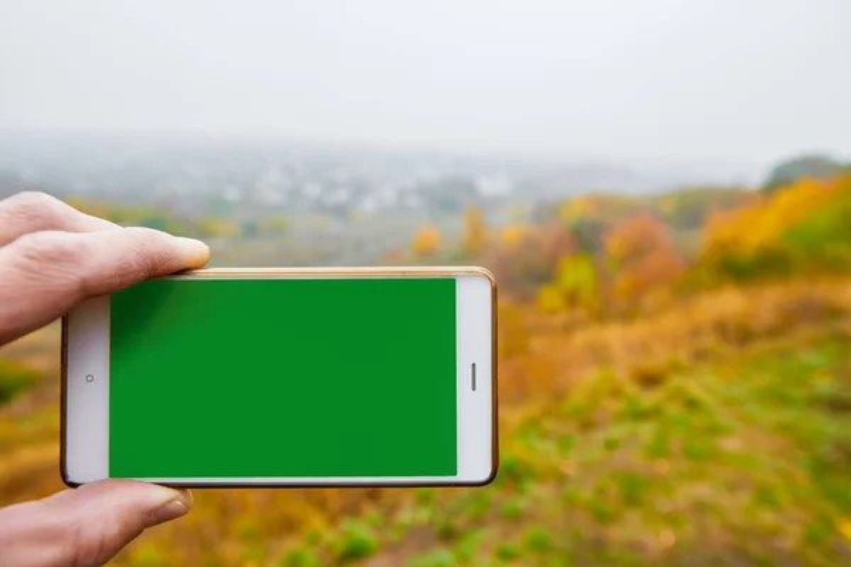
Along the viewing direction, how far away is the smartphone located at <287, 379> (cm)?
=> 32.1 centimetres
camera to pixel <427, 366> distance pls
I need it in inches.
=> 12.7 inches
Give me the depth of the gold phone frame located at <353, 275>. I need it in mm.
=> 318 millimetres
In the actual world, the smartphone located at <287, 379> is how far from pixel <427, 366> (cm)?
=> 4.7 centimetres
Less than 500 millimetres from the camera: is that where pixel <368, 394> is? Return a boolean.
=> true
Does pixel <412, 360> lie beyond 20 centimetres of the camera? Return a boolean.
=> true
